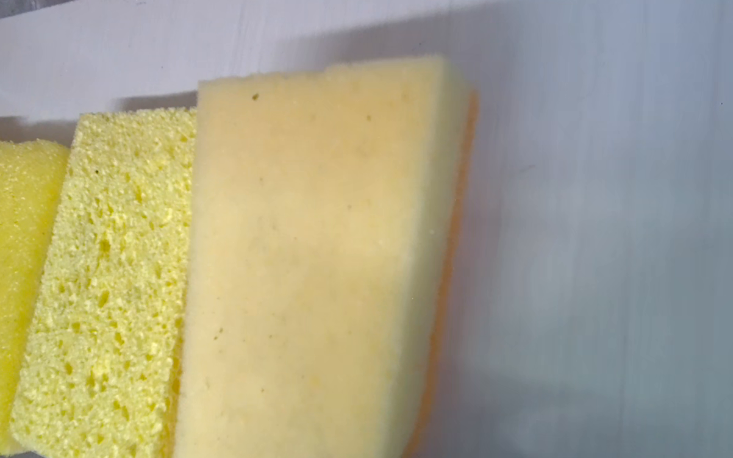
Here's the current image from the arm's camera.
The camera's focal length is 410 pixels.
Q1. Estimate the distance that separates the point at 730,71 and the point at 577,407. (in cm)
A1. 8

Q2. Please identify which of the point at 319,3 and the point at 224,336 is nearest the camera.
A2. point at 224,336

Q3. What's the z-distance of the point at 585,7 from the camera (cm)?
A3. 12

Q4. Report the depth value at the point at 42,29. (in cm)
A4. 23

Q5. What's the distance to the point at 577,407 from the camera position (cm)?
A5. 9

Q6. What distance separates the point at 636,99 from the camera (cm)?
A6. 10

